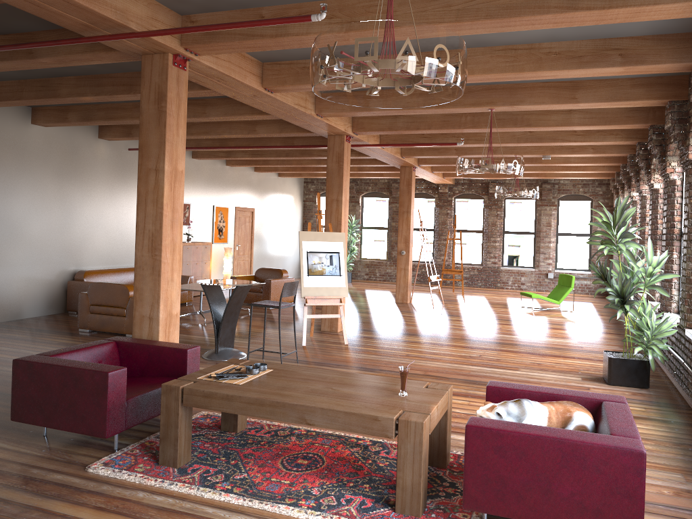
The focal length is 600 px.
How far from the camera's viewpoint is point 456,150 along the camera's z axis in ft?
38.2

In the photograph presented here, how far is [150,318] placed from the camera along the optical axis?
17.1 feet

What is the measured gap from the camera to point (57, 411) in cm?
413

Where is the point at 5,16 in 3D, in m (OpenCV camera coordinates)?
(-3.03, -1.91, 5.32)

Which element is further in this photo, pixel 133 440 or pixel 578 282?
pixel 578 282

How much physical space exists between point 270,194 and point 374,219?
3544 mm

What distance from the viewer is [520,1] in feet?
13.7

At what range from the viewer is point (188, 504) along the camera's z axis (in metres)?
3.42

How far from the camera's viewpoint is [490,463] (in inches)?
122

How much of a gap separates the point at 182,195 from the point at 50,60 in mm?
1907

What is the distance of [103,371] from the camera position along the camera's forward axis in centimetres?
401

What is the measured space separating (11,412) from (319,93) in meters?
3.20

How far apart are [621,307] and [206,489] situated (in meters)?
4.88

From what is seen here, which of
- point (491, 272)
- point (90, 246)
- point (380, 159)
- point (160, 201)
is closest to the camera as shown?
point (160, 201)

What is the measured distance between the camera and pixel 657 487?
388cm

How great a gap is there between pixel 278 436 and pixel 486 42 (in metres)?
3.92

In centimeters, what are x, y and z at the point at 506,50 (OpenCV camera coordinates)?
(151, -171, 563)

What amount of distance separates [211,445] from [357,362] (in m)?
3.17

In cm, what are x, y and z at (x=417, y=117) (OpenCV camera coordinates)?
(107, -170, 892)

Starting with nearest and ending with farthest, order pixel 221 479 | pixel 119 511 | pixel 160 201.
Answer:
pixel 119 511, pixel 221 479, pixel 160 201

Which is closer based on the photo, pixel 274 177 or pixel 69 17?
pixel 69 17

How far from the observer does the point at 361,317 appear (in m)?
11.0

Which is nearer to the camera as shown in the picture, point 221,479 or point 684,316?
point 221,479
